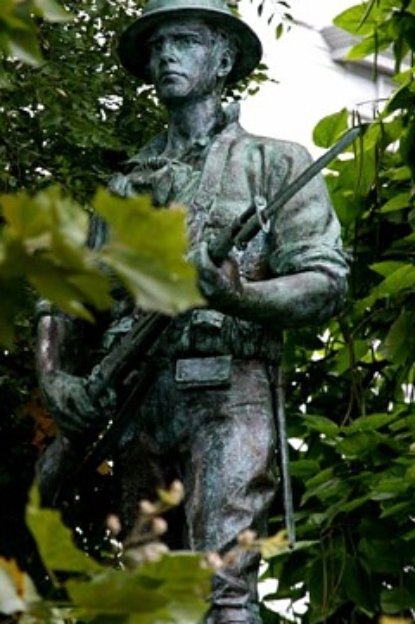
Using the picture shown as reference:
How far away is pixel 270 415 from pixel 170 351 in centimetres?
31

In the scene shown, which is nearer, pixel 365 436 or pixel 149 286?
pixel 149 286

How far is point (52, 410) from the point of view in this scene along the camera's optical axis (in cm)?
1116

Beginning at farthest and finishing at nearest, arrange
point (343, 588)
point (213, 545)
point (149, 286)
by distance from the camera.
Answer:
point (343, 588)
point (213, 545)
point (149, 286)

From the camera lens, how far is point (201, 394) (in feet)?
35.8

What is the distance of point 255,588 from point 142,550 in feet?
14.0

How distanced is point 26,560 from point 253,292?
5943 mm

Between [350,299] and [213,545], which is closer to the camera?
[213,545]

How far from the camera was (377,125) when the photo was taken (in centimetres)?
1608

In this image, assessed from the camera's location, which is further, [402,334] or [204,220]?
[402,334]

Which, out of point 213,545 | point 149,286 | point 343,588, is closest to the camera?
point 149,286

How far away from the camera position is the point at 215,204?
1105 centimetres

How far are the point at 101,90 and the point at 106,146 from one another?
62cm

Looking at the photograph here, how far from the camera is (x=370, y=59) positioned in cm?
3056

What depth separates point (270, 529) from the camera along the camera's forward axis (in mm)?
14212

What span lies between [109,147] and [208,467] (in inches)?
239

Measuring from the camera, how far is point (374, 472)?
1538 centimetres

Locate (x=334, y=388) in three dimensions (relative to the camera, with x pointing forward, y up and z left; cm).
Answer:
(1668, -30, -50)

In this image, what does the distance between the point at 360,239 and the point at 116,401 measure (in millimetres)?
5479

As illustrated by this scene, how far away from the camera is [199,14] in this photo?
37.6 feet

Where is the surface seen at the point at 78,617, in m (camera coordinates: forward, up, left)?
(6.67, -0.49, 0.20)

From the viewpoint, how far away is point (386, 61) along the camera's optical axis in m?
30.7

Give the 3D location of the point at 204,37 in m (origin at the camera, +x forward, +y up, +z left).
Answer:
(11.48, 0.75, 0.01)
